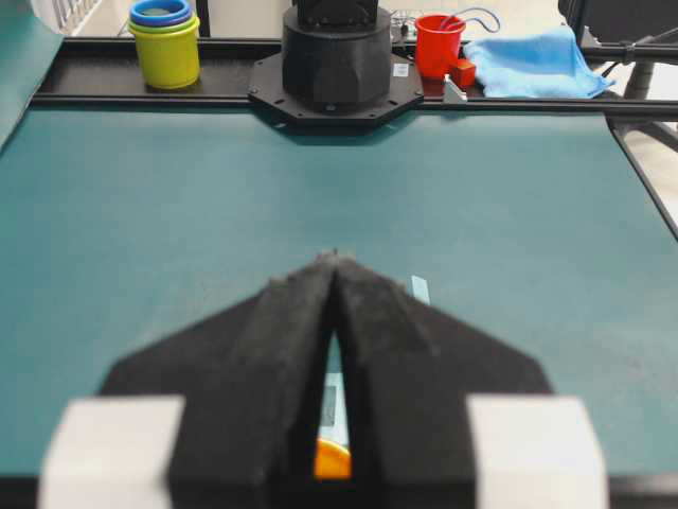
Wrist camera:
So how far away from us is the blue cloth located at (530, 63) in this picture? Give it in cm.
Answer:
100.9 cm
Depth ordering question: the spot at pixel (78, 379) in front of the red cup located at (436, 45) relative to the camera? (Y/N)
Answer:
Y
Depth of the spot at pixel (53, 206) from the viewer? Give it in cm.
Answer:
67.3 cm
What's the depth of the spot at pixel (385, 20) in this frame? Give it in cm.
Answer:
85.7 cm
Let me check the distance from the blue cloth located at (530, 63) to the red cup located at (436, 45). Give it in cm.
Answer:
16.2 cm
I want the one farther from the camera, the spot at pixel (673, 67) or the spot at pixel (120, 294).
Answer:
the spot at pixel (673, 67)
which one is more distant the spot at pixel (456, 202) or the spot at pixel (247, 83)
Answer:
the spot at pixel (247, 83)
